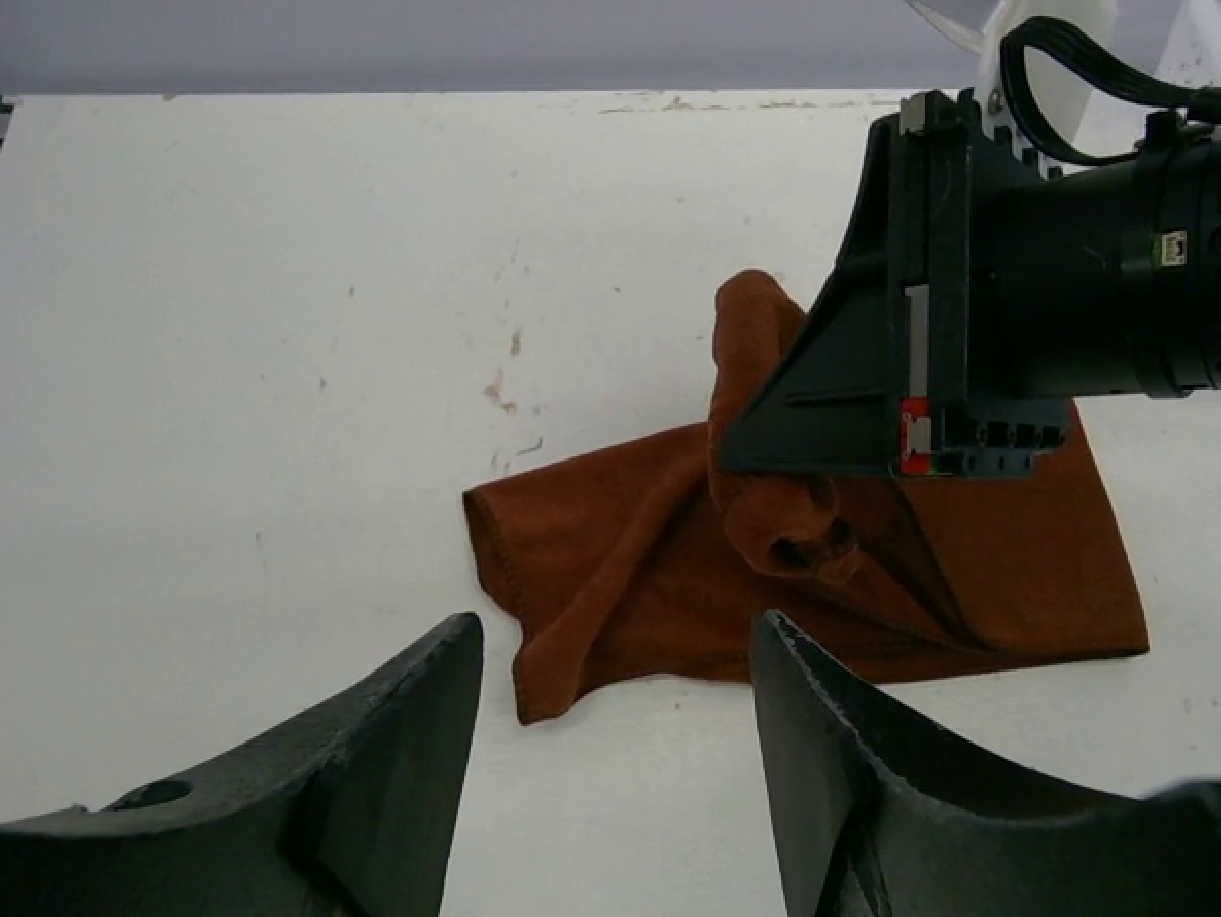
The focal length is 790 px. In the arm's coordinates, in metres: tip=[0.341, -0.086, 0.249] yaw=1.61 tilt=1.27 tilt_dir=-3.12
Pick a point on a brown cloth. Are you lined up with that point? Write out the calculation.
Brown cloth: pixel (633, 556)
Where the gripper would land, going straight down: (614, 758)
Gap right in the image: about 0.008 m
Gap up in the image: about 0.094 m
Image right, in the arm's axes = (cos(yaw), sin(yaw)) = (cos(1.61), sin(1.61)) = (-0.039, 0.999)
Image up, in the arm's axes = (-sin(yaw), cos(yaw)) = (-0.999, -0.039)
Move = gap right * image right + gap up * image up = 0.008 * (-0.039, 0.999) + 0.094 * (-0.999, -0.039) = (-0.094, 0.004) m
Goal = tip + move = (0.341, -0.086) + (-0.094, 0.004) = (0.247, -0.082) m
Length of the move = sqrt((-0.094)^2 + 0.004^2) = 0.094 m
Lined up (within 0.02 m)? 0.094 >= 0.02, so no
